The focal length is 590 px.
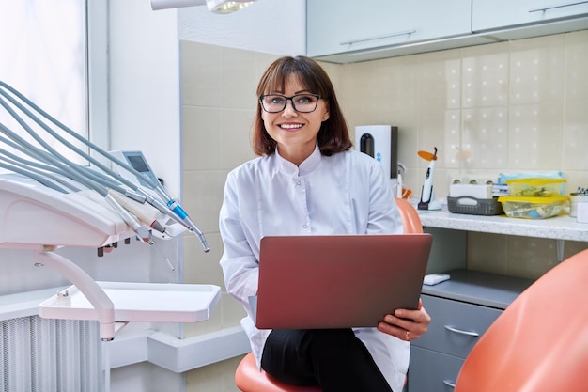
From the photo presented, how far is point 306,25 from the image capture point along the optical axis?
280 cm

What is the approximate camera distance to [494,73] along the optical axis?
2.41 meters

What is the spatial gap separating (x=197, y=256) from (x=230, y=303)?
10.5 inches

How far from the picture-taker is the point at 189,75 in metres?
2.30

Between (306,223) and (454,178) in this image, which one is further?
(454,178)

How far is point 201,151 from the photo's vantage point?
92.5 inches

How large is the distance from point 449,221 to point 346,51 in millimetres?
949

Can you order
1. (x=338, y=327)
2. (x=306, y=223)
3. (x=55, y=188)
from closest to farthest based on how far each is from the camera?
(x=55, y=188), (x=338, y=327), (x=306, y=223)

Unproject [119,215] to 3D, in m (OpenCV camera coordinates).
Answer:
(-0.26, 0.03, 0.89)

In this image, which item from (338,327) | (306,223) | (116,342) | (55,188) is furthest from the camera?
(116,342)

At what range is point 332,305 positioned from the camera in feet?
4.07

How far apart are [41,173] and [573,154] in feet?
6.42

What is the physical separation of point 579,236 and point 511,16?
810 millimetres

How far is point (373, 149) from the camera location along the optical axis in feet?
8.86

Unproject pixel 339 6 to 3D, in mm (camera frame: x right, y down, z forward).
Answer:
(204, -852, 2639)

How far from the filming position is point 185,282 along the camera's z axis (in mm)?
2326

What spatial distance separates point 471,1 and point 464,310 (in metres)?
1.13

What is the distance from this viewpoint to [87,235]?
2.76 ft

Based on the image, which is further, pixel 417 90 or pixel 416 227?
pixel 417 90

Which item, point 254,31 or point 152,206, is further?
point 254,31

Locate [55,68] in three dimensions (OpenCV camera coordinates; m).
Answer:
(-0.98, -0.52, 2.41)

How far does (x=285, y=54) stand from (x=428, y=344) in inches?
56.2

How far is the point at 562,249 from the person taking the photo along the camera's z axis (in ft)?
7.13
